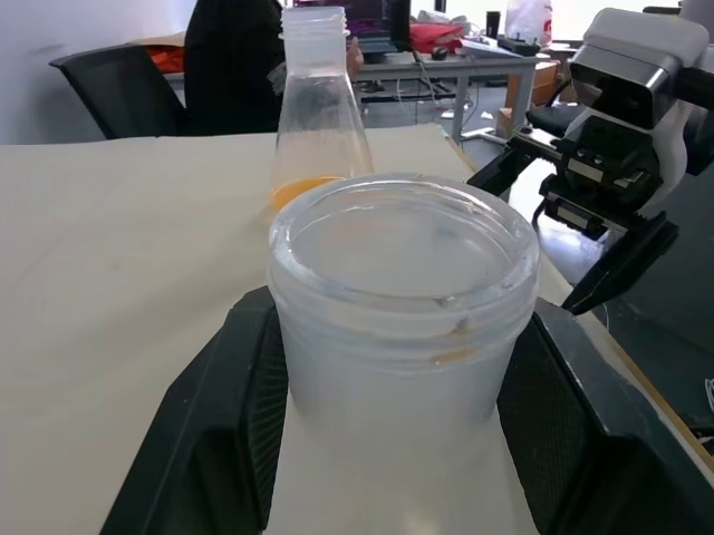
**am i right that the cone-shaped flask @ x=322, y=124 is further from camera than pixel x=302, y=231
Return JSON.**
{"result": true}

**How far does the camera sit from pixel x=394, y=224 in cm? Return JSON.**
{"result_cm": 9.2}

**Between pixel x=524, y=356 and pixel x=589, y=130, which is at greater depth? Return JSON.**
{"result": "pixel x=589, y=130"}

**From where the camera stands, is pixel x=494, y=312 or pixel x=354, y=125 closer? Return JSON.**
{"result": "pixel x=494, y=312"}

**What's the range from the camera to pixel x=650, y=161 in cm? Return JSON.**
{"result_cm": 20.4}

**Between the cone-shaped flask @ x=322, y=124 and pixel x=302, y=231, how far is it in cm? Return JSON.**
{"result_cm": 24.7}

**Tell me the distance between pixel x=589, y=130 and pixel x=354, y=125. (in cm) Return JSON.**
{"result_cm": 16.4}

